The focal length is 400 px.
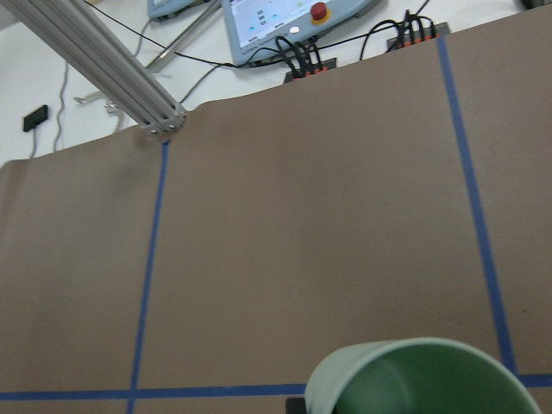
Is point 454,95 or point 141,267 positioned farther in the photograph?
point 141,267

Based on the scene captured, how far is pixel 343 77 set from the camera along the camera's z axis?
1.732 feet

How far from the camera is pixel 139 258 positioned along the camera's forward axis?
0.527 metres

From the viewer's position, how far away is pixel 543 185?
390 millimetres

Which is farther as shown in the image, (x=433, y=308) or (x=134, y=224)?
(x=134, y=224)

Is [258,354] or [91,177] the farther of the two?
[91,177]

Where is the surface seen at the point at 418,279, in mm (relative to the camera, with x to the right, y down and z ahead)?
(142, 74, 395)

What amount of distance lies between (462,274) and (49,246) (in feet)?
1.841

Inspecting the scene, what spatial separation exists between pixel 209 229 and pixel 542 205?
14.40 inches

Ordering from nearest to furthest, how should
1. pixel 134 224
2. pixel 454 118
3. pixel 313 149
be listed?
pixel 454 118 → pixel 313 149 → pixel 134 224

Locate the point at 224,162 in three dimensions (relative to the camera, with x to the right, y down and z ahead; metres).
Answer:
(-0.070, -0.059, 0.542)

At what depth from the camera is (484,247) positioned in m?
0.387

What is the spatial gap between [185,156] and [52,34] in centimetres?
21.3

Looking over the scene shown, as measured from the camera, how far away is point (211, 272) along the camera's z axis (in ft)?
1.576

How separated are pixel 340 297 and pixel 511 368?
0.526 feet

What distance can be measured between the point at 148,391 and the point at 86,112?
2.144 feet

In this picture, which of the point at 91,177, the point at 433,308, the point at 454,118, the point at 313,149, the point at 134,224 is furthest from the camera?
the point at 91,177

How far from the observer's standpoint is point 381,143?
47.0 centimetres

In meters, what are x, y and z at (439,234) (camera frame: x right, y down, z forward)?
(0.167, 0.029, 0.406)

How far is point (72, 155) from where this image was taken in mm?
663

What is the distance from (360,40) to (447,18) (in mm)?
129

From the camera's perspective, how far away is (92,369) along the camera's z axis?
483 millimetres

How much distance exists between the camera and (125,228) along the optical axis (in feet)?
1.826
